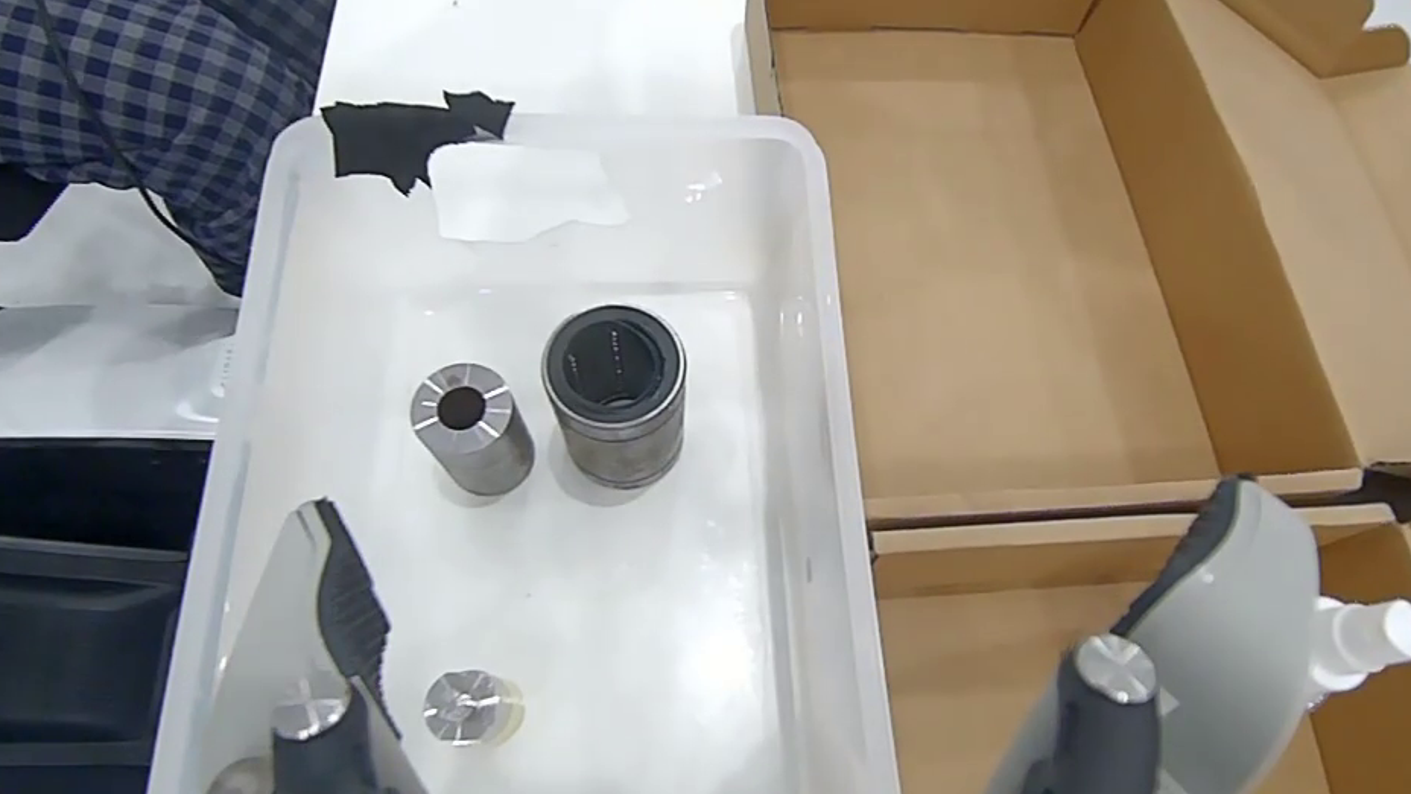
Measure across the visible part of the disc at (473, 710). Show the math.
Real span ≈ 2.5 cm
Edge pixels: (473, 670), (473, 746)
Span in pixels = 746 - 670 = 76 px
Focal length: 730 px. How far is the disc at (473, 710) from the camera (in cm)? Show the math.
Depth = focal length · real span / span in pixels = 730 · 2.5 / 76 = 24.0 cm
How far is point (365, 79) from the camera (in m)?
0.392
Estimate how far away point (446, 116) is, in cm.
25.6
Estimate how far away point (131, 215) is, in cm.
102.6
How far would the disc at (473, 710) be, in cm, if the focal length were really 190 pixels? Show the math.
Depth = focal length · real span / span in pixels = 190 · 2.5 / 76 = 6.2 cm
